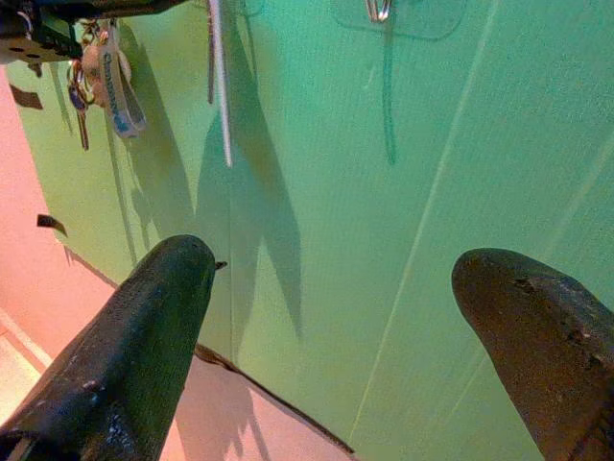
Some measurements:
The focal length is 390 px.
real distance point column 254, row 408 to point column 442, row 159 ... 30.0 cm
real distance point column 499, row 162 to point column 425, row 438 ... 17.9 cm
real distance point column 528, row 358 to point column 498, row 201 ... 9.6 cm
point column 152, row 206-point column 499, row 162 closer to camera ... point column 499, row 162
